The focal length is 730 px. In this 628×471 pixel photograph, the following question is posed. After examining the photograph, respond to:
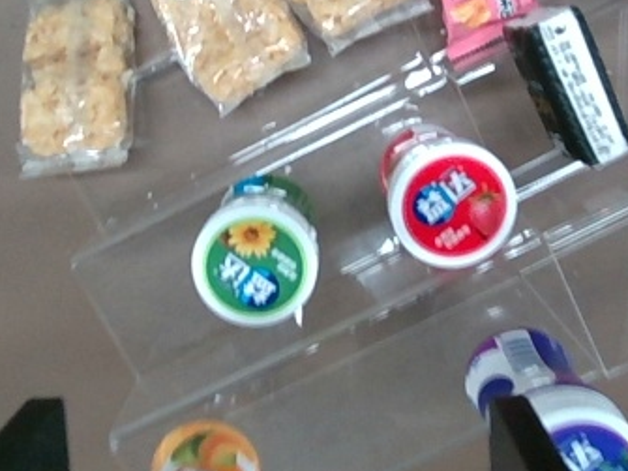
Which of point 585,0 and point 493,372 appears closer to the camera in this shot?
point 493,372

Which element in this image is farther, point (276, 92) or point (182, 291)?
point (182, 291)

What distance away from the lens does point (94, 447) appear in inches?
20.90

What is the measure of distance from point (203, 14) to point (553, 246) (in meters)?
0.272

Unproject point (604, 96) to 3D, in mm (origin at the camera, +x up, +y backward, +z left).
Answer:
(64, -324, -134)

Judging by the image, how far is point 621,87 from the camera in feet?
1.508

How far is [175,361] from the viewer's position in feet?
1.679

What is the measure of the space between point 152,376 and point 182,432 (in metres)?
0.122

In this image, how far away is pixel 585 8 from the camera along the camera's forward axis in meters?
0.447

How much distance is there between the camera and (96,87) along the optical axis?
41.9 centimetres

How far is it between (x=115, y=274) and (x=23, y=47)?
161 millimetres

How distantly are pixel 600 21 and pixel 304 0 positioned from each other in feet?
0.638

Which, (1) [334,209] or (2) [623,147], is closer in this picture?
(2) [623,147]

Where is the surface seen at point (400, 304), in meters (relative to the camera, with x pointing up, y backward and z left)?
(-0.046, -0.500, -0.059)

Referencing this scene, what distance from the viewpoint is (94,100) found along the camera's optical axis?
0.418 m

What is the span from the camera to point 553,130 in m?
0.353

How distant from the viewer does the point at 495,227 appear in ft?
1.027

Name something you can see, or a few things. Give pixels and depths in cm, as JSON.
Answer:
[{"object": "blue-lidded jar", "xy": [576, 428], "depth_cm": 26.9}, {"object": "green gum", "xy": [257, 250], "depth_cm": 31.6}]
